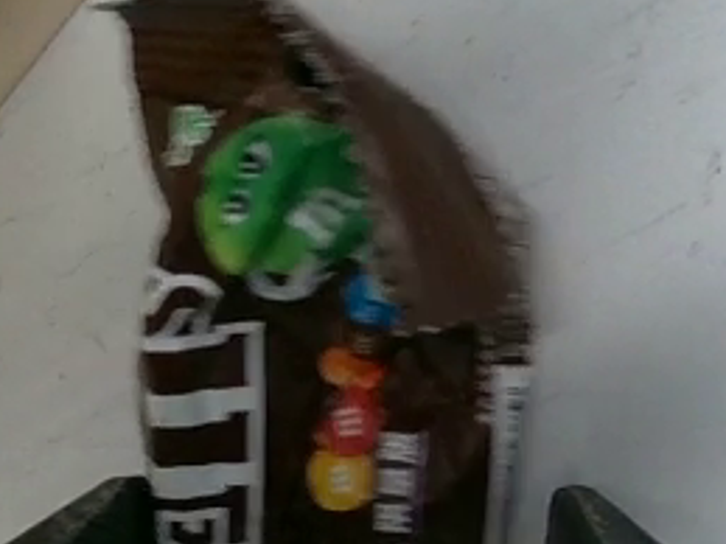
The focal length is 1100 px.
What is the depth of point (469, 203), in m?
0.127
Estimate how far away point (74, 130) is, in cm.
14.3
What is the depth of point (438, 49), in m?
0.128
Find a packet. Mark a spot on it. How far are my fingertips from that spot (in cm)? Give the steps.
Where the fingertips would meet: at (345, 510), depth: about 14.9 cm
Packet: at (334, 349), depth: about 12.2 cm
Ahead = object depth - fingertip depth = 12.2 - 14.9 = -2.7 cm
Right of the fingertips: about 0.0 cm
Down from the fingertips: about -2.1 cm
Straight-line distance = sqrt(ahead^2 + right^2 + down^2) = sqrt((-2.7)^2 + 0.0^2 + (-2.1)^2) = 3.4 cm
